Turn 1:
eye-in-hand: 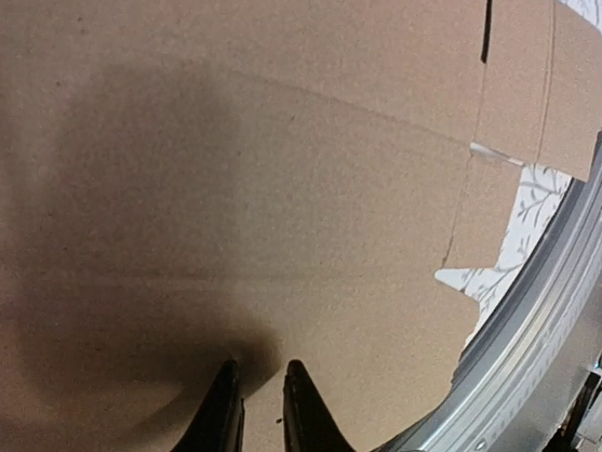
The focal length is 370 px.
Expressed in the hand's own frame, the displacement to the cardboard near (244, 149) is 4 mm to the left, 59 mm up and 17 mm forward.
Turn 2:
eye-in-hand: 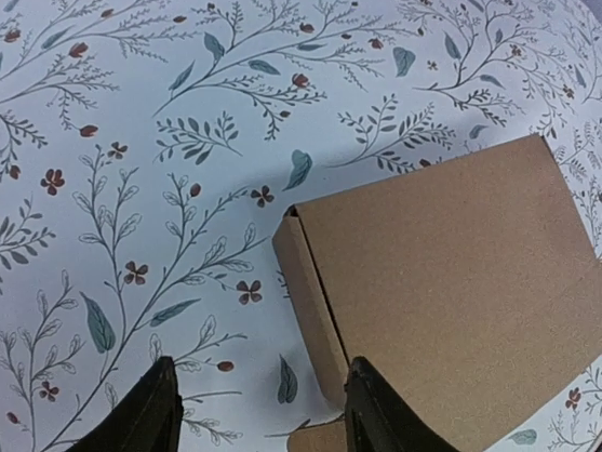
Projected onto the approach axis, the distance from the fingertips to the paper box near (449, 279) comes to 54 mm.
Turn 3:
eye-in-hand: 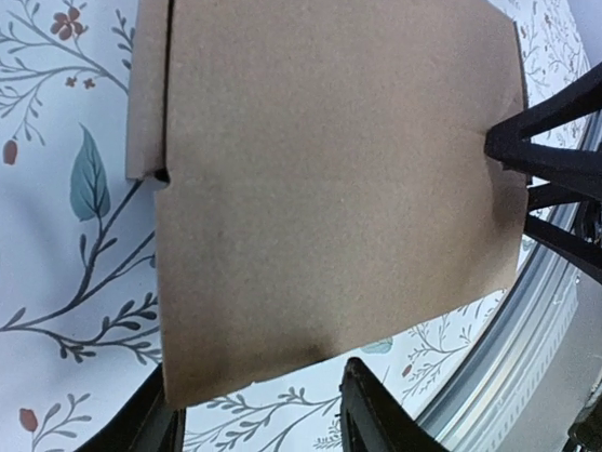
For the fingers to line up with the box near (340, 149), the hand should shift 22 mm to the right.
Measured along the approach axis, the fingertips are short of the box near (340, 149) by 35 mm.
